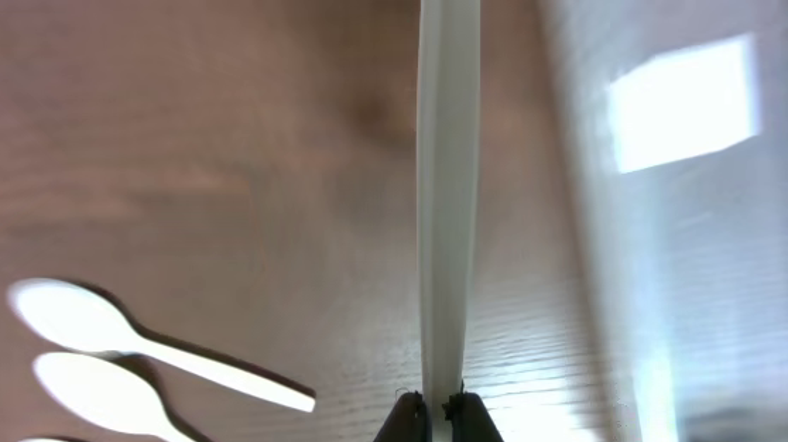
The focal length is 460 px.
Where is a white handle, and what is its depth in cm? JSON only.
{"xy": [211, 369], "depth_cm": 24.8}
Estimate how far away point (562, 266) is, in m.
0.234
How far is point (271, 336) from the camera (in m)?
0.244
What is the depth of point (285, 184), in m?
0.230
